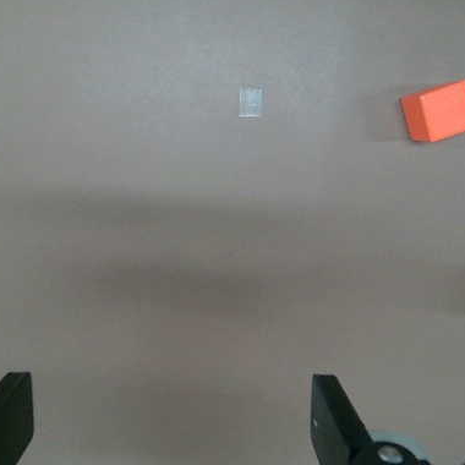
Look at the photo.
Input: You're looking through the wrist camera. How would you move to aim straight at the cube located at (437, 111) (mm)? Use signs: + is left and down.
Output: -243, -129
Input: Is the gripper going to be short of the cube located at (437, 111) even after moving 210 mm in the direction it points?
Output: yes
